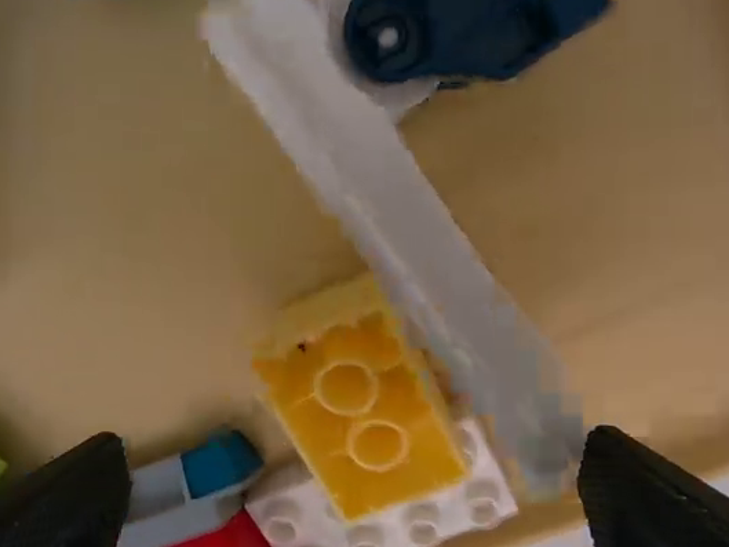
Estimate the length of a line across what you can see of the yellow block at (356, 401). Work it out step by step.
Real span ≈ 3.3 cm
Edge pixels: (289, 433), (428, 369)
Apparent span = √((428 - 289)² + (433 - 369)²) = 153 px
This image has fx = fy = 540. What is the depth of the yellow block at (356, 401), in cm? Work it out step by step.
Depth = focal length · real span / apparent span = 540 · 3.3 / 153 = 11.6 cm
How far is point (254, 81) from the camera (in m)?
0.079
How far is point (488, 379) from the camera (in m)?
0.091
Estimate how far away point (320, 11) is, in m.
0.080
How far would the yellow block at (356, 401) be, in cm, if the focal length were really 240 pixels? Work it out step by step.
Depth = focal length · real span / apparent span = 240 · 3.3 / 153 = 5.2 cm
